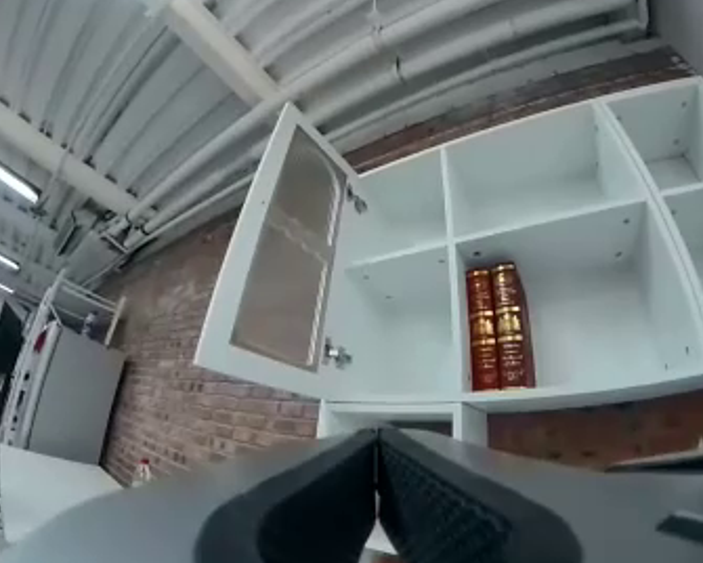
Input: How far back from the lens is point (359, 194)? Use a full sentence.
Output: Point (359, 194) sits 909 mm from the camera.
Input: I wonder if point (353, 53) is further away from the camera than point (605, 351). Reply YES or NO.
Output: YES
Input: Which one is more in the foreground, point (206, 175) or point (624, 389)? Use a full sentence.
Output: Between point (206, 175) and point (624, 389), the one more in the foreground is point (624, 389).
